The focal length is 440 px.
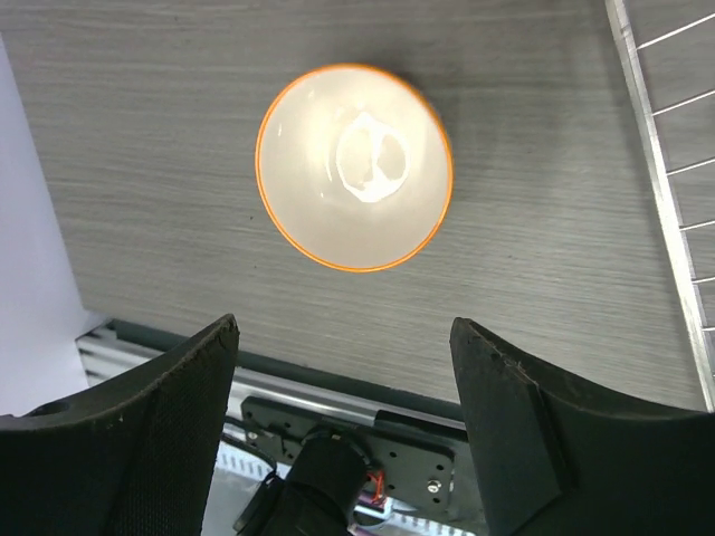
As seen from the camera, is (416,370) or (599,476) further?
(416,370)

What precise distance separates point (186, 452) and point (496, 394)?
0.243ft

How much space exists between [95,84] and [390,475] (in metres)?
0.401

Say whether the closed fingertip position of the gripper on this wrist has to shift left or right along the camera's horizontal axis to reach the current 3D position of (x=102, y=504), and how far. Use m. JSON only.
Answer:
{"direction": "left", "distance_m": 0.036}

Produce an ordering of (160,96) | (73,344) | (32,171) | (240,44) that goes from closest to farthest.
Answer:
(240,44), (160,96), (32,171), (73,344)

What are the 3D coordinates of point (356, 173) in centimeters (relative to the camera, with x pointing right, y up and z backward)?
(-0.1, 5.9, -27.0)

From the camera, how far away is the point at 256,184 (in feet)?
1.043

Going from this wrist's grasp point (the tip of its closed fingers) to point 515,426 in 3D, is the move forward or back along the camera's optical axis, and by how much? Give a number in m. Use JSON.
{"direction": "back", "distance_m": 0.055}

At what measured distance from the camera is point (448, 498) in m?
0.376

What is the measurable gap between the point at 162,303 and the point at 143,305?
0.026m

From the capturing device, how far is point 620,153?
0.232 metres

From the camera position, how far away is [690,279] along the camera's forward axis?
244mm

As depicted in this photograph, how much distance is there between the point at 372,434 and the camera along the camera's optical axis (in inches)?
14.79

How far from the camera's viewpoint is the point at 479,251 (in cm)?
28.1

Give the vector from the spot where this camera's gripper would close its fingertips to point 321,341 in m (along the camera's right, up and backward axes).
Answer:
(-0.027, -0.039, -0.208)

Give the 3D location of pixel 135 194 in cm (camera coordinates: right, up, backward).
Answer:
(-18.5, 6.3, -36.2)

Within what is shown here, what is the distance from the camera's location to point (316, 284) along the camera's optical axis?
33.6cm

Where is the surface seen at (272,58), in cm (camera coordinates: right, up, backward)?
(-5.5, 13.4, -27.6)

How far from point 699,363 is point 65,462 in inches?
12.59

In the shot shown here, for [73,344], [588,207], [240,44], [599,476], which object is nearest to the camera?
[599,476]

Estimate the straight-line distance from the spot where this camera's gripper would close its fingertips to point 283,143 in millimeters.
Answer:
137

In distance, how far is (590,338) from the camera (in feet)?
0.914

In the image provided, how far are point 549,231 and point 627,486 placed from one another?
221 mm

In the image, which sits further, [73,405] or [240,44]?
[240,44]

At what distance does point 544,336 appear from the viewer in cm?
28.9

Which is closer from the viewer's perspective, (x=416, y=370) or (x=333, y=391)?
(x=416, y=370)

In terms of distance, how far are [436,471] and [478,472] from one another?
0.898 feet
